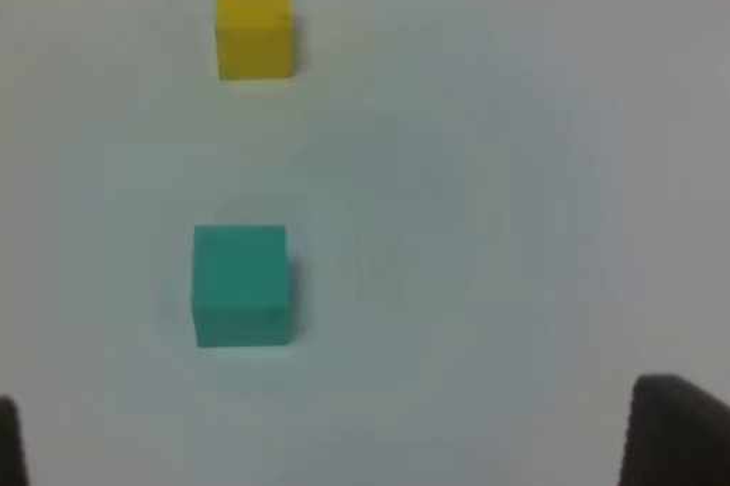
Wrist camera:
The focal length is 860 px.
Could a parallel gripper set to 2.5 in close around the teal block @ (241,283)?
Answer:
yes
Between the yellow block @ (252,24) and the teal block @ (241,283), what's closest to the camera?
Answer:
the teal block
